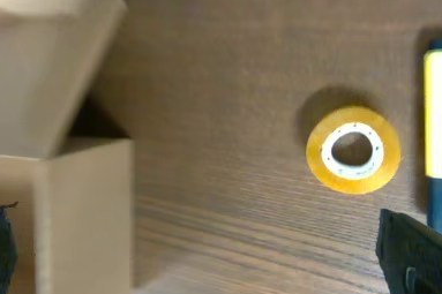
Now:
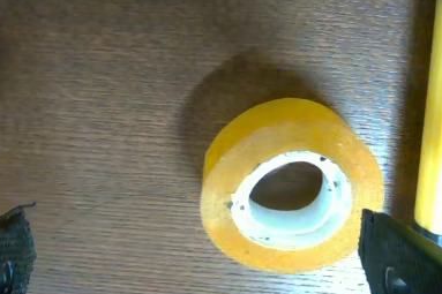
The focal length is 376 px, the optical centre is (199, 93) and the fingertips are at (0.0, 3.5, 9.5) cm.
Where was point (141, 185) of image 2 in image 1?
[275, 148]
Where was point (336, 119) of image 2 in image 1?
[376, 114]
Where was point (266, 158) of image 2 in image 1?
[338, 127]
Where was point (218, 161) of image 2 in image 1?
[314, 129]
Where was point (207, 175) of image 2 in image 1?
[309, 135]
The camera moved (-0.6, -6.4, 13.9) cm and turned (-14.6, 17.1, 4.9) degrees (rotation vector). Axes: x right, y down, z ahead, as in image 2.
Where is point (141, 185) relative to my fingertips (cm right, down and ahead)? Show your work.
Match in image 1: (275, 148)
Lens distortion: small
Without the rotation = (275, 148) rotated by (14.6, -17.1, -4.9) degrees = (161, 49)
Parallax in y = 49 − 185 = -136 px
Pixels from centre = 49 − 93 = -44 px
Depth = (focal length × move down − pixels from centre × move ahead) ÷ parallax = (376 × (-6.4) − (-44) × 13.9) ÷ (-136) = (-2406.4 − (-611.6)) ÷ (-136) = -1794.8 ÷ (-136) = 13.2 cm
Right of the camera = (x − centre x) × depth ÷ focal length = (141 − 199) × 13.2 ÷ 376 = -2.0 cm
Down from the camera = (y − centre y) × depth ÷ focal length = (185 − 93) × 13.2 ÷ 376 = 3.2 cm
Offset = (right, down, depth) − fingertips = (-2.0, 3.2, 13.2) − (0.0, 3.5, 9.5) = (-2.0, -0.3, 3.7) cm
Between the fingers? no
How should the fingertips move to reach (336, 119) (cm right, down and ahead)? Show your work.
Match in image 1: (376, 114)
Lens distortion: small
Without the rotation = (376, 114) rotated by (14.6, -17.1, -4.9) degrees = (252, 9)
Parallax in y = 9 − 119 = -110 px
Pixels from centre = 9 − 93 = -84 px
Depth = (focal length × move down − pixels from centre × move ahead) ÷ parallax = (376 × (-6.4) − (-84) × 13.9) ÷ (-110) = (-2406.4 − (-1167.6)) ÷ (-110) = -1238.8 ÷ (-110) = 11.3 cm
Right of the camera = (x − centre x) × depth ÷ focal length = (336 − 199) × 11.3 ÷ 376 = 4.1 cm
Down from the camera = (y − centre y) × depth ÷ focal length = (119 − 93) × 11.3 ÷ 376 = 0.8 cm
Offset = (right, down, depth) − fingertips = (4.1, 0.8, 11.3) − (0.0, 3.5, 9.5) = (4.1, -2.7, 1.8) cm
Between the fingers? no
